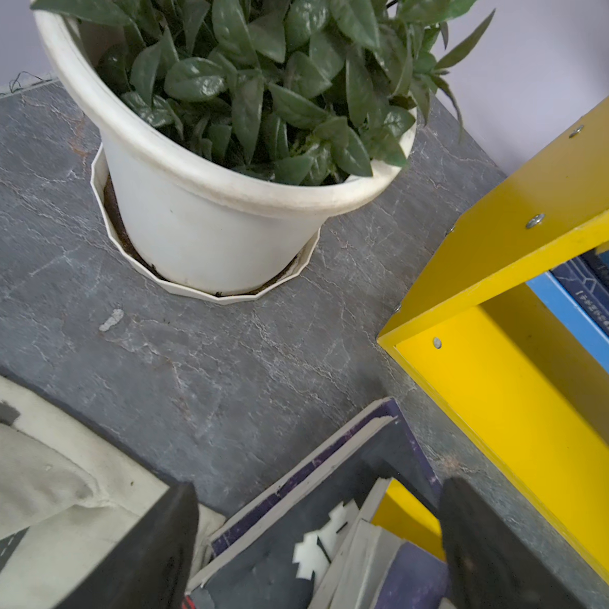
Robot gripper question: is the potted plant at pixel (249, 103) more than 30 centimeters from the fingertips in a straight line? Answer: No
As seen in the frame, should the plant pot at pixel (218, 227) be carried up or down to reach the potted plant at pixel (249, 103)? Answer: Up
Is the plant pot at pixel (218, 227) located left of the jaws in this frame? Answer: Yes
